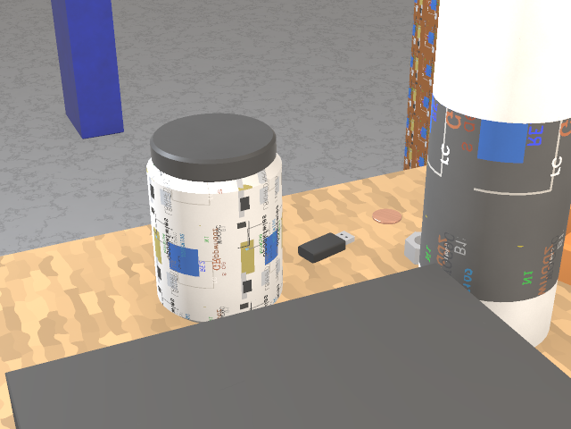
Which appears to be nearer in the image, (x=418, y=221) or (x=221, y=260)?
(x=221, y=260)

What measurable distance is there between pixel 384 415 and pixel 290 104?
284.4 centimetres

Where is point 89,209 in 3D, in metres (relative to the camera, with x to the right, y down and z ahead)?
(-0.562, -0.014, 2.453)

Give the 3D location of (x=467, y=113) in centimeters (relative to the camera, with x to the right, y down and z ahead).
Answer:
(10.0, -5.6, 47.2)

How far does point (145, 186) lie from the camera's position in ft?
8.48

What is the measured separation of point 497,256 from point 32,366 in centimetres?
26.7

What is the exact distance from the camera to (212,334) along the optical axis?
46.1 cm

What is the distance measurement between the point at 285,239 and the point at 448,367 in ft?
0.83

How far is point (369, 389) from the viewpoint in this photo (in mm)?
421

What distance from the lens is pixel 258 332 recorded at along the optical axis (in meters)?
0.46

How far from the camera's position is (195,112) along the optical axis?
3132 millimetres

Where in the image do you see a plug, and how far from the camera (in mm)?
[325,246], 639 mm

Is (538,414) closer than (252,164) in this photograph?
Yes

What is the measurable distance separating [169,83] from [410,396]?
310.2 centimetres

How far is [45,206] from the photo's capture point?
2.47 meters

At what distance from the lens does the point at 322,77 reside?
11.392 feet

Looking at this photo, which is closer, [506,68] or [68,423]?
[68,423]

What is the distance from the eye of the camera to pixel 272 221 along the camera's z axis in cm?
54.6
